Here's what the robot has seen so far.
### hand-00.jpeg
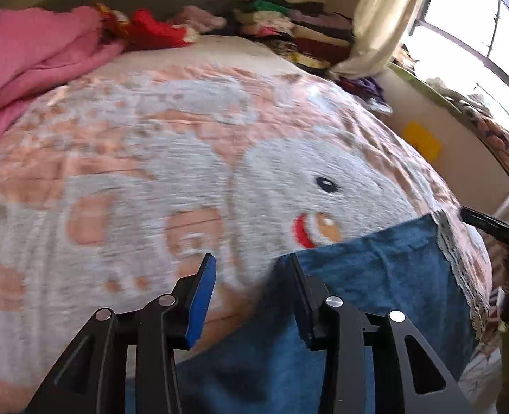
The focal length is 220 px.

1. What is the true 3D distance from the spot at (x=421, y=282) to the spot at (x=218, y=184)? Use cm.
about 22.9 cm
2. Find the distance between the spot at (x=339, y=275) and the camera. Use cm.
about 14.5 cm
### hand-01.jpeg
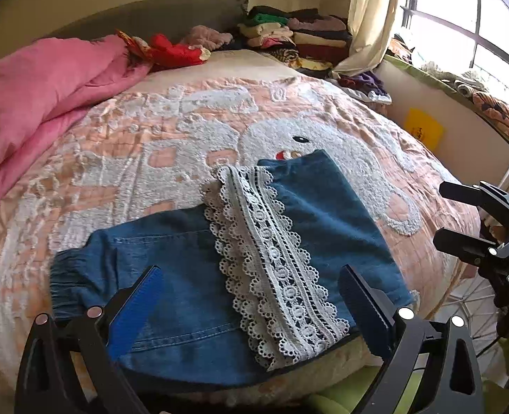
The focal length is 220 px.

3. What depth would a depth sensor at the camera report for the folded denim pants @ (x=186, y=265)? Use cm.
about 18.9 cm
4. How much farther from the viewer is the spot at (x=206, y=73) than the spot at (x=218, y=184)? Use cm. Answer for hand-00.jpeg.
about 21.0 cm
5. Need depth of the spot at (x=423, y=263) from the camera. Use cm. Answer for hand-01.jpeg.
about 22.6 cm
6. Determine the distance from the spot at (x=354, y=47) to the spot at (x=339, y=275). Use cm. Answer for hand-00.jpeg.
about 188.8 cm
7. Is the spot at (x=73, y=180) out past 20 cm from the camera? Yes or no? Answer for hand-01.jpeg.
yes
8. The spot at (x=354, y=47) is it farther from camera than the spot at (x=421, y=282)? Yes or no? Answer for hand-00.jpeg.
yes
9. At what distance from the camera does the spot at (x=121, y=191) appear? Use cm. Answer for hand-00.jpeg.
about 16.5 cm
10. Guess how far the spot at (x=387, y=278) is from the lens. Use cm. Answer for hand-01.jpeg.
about 20.1 cm
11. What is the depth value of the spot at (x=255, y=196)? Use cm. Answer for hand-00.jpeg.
about 19.8 cm
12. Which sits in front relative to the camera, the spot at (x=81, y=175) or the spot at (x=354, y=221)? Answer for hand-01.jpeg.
the spot at (x=354, y=221)
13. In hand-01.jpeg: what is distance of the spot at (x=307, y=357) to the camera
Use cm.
about 13.7 cm
